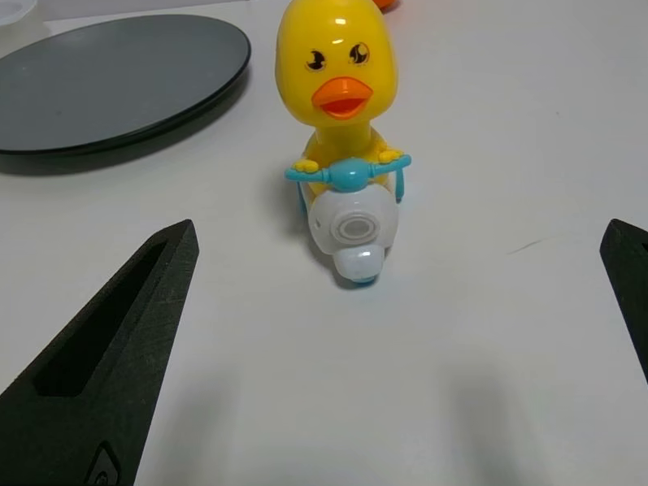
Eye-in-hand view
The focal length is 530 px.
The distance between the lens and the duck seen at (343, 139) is 223 millimeters.
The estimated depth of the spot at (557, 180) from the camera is 291 millimeters.
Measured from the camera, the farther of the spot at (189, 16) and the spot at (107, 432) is the spot at (189, 16).
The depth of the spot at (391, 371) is 202 millimeters.
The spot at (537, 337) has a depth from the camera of 207 millimeters.
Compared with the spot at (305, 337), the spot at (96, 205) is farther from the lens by 99 millimeters.
